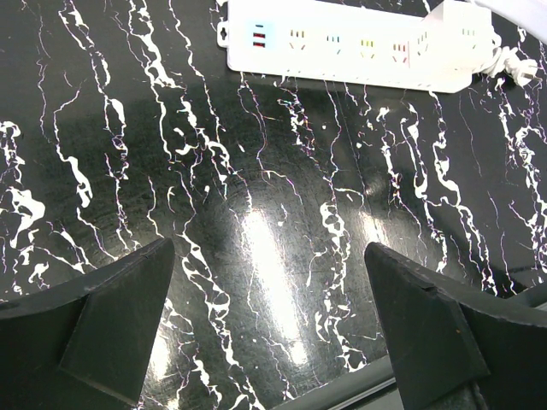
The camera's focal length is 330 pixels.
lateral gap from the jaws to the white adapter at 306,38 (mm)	right by 35
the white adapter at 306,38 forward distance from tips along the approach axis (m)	0.29
